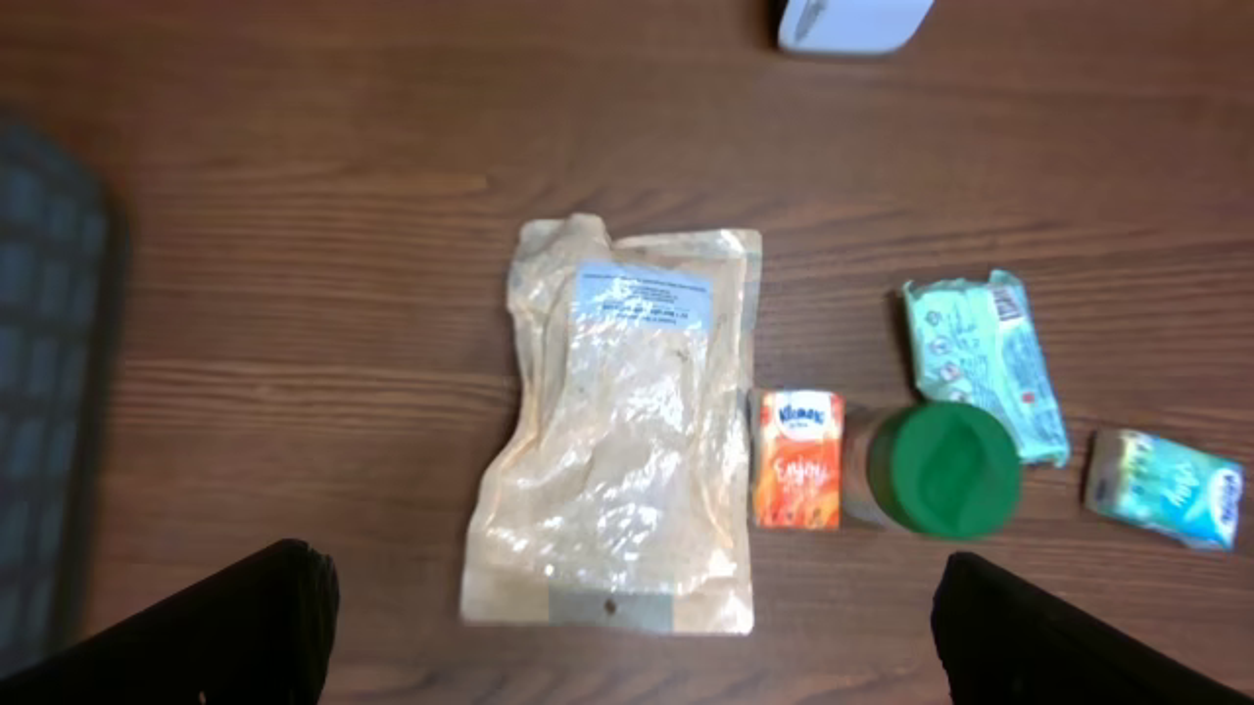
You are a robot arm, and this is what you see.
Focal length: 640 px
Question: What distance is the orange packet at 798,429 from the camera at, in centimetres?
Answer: ~34.7 cm

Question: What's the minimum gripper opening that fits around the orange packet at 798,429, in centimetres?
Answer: ~4.7 cm

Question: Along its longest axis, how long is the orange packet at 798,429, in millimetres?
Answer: ~75 mm

